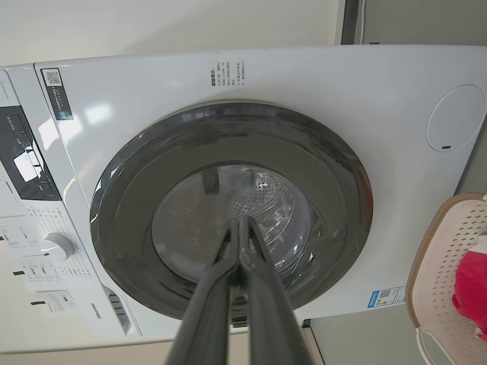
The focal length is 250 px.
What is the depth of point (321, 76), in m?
0.306
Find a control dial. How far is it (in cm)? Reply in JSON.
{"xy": [57, 246], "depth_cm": 41.2}
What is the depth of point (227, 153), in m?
0.320
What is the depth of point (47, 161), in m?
0.354
